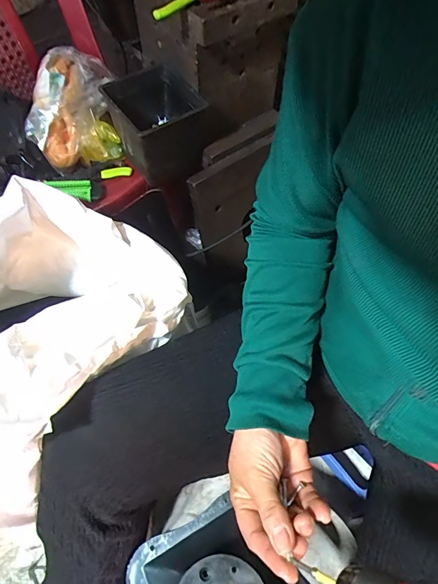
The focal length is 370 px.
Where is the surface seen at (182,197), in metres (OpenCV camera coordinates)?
(-0.077, -0.198, 0.775)

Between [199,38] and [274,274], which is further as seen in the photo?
[199,38]

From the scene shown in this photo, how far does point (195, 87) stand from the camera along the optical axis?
60.9 centimetres

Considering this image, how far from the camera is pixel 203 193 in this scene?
2.195 feet

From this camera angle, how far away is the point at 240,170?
2.229ft

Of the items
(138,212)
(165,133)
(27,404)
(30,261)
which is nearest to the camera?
(27,404)

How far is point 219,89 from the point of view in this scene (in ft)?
2.038

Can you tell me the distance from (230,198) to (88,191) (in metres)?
0.258

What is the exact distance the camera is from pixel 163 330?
1.534 feet

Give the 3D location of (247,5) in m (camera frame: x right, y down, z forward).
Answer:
(0.041, -0.417, 0.538)

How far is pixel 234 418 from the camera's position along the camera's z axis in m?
0.343

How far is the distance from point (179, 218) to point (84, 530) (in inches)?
23.86

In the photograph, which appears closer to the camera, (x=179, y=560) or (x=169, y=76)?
(x=179, y=560)

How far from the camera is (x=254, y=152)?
68.5 cm

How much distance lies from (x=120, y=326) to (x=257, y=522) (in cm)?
24.1

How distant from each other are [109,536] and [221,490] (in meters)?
0.143

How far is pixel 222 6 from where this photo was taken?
51.1 centimetres

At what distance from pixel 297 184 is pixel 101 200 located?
0.434 meters

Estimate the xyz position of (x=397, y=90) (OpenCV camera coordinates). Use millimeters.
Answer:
(94, -106, 195)

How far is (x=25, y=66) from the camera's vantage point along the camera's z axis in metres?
0.713

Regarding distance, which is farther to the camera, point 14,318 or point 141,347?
point 14,318

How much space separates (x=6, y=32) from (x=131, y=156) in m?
0.335

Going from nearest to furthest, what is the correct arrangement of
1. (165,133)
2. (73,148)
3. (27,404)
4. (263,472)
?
(263,472) < (27,404) < (165,133) < (73,148)
